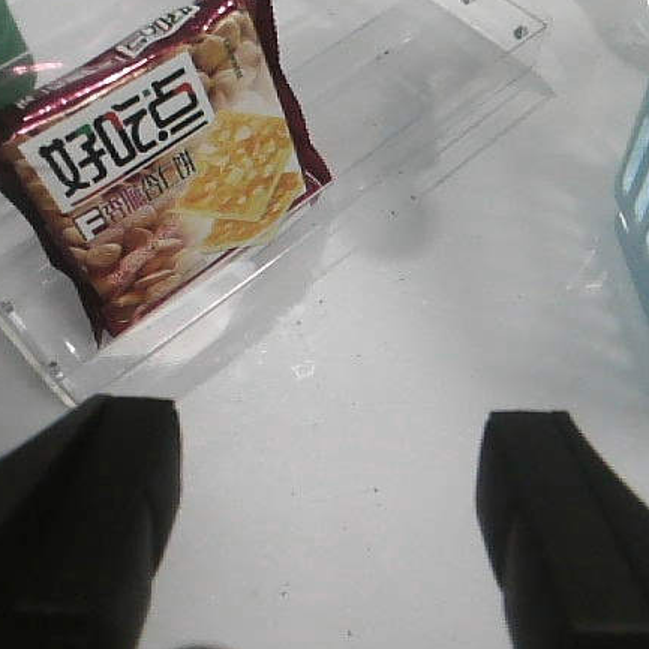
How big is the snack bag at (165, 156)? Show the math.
Real span: about 13.3 cm
Endpoints: (38, 234), (285, 84)
Span in pixels = sqrt((285 - 38)^2 + (234 - 84)^2) = 289 px
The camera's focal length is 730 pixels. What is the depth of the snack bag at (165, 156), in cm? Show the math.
Distance from the camera = focal length * real span / span in pixels = 730 * 13.3 / 289 = 33.6 cm
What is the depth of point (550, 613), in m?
0.08
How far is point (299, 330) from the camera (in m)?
0.38
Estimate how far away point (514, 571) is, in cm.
9.4
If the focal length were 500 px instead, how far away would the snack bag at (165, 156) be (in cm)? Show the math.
Distance from the camera = focal length * real span / span in pixels = 500 * 13.3 / 289 = 23.0 cm
